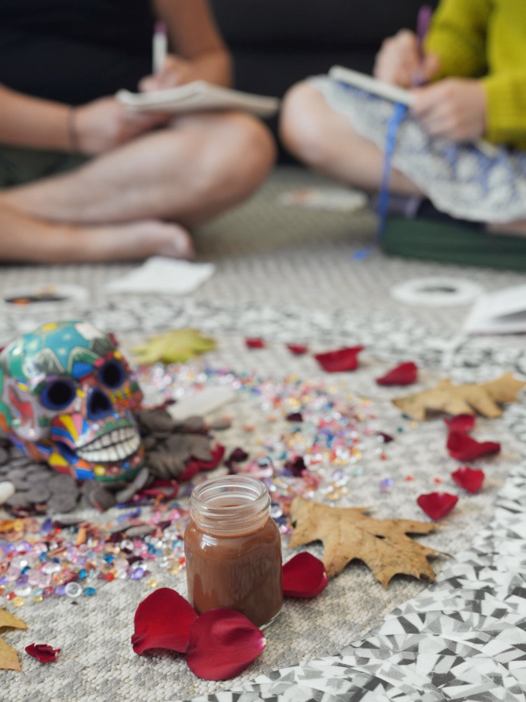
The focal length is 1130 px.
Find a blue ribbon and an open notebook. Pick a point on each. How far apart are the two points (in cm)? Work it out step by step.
Blue ribbon: at (385, 178), depth ≈ 132.9 cm
Open notebook: at (390, 95), depth ≈ 125.4 cm
Difference across the image ≈ 8.1 cm
Depth difference = 132.9 - 125.4 = 7.5 cm
Distance = √(difference across the image² + depth difference²) = √(8.1² + 7.5²) = 11.0 cm
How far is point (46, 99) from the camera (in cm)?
136.2
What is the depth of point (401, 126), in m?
1.30
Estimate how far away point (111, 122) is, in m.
1.33
